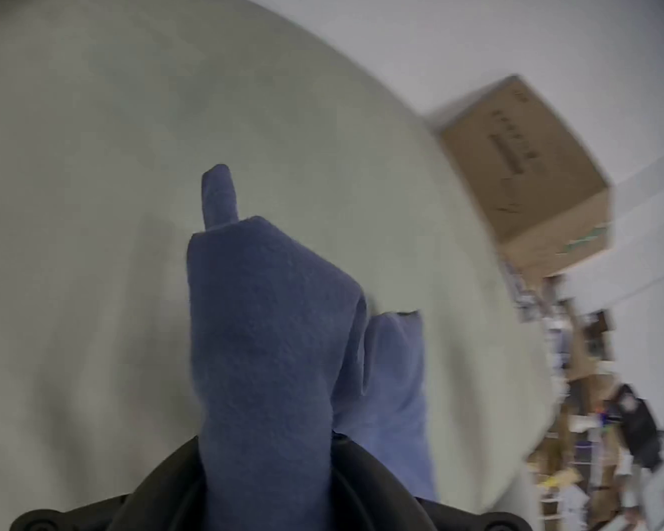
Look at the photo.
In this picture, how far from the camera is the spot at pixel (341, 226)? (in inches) 11.2 inches
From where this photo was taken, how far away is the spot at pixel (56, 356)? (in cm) 8.5 centimeters
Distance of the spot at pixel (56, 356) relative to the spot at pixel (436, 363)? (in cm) 32.7 centimeters
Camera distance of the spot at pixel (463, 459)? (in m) 0.276 meters
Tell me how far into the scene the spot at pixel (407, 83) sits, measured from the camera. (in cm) 94.1 centimeters
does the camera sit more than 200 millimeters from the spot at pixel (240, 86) yep
